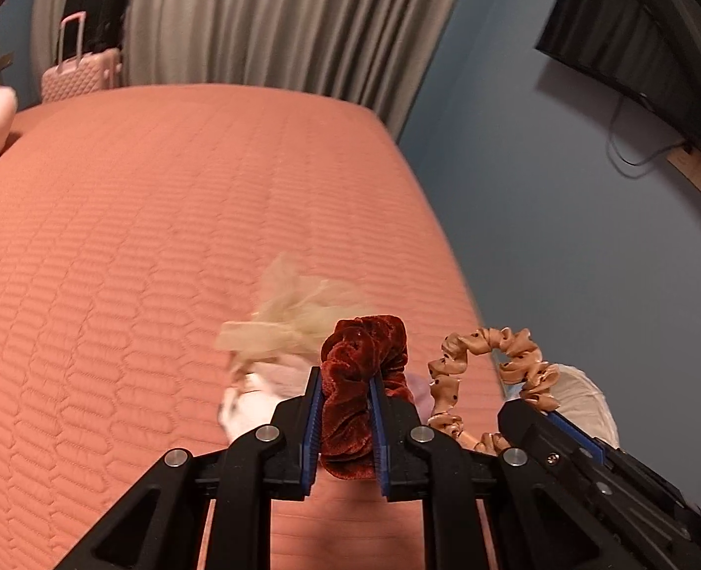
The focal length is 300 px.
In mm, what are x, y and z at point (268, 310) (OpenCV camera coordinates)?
(-68, 21, 245)

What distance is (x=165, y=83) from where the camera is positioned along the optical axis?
42.12 inches

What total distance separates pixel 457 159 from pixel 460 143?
8.4 centimetres

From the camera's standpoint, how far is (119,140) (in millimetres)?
474

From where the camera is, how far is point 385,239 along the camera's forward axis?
0.458m

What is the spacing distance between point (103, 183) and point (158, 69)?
123.9cm

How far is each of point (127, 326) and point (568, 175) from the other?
1.063 metres

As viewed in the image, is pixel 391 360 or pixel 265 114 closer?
pixel 391 360

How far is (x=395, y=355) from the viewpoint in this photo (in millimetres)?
130

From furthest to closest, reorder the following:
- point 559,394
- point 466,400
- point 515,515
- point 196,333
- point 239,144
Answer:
point 239,144, point 559,394, point 466,400, point 196,333, point 515,515

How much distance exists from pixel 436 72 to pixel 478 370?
1.519 metres

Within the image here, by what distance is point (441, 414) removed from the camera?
124 millimetres

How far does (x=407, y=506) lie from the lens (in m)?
0.215

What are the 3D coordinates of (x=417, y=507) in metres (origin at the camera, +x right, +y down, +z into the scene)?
(0.062, 0.200, 0.217)

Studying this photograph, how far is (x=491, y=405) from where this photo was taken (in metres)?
0.319

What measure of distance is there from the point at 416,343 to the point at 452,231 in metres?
1.083

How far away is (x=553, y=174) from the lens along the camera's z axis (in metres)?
0.758

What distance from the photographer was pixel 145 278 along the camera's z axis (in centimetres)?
29.3

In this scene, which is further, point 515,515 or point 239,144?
point 239,144

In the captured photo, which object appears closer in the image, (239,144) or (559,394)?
(559,394)

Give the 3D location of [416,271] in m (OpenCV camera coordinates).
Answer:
(0.096, -0.020, 0.433)

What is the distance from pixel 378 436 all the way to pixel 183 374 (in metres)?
0.234

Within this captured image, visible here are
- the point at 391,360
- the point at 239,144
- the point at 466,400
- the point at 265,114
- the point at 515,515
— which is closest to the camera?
the point at 515,515
